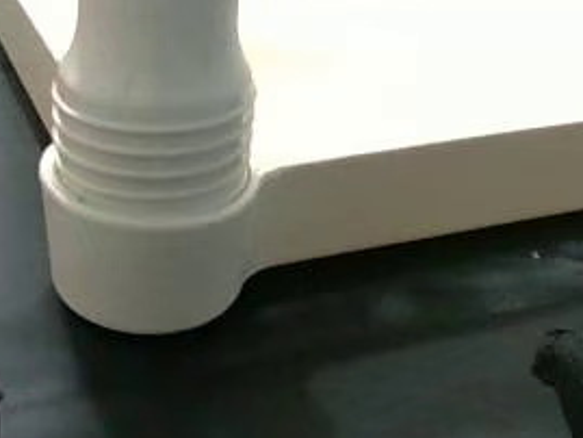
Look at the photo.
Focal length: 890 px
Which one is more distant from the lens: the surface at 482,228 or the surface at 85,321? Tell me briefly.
Looks like the surface at 482,228.
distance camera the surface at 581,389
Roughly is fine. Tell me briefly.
About 10 centimeters from the camera.
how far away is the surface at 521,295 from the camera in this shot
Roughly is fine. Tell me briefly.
About 26 centimeters from the camera.
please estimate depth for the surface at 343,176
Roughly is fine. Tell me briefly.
24 centimeters from the camera.
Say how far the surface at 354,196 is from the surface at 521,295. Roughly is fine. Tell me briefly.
Around 6 centimeters.
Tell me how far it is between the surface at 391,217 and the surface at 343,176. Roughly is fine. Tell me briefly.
Around 3 centimeters, point to point.
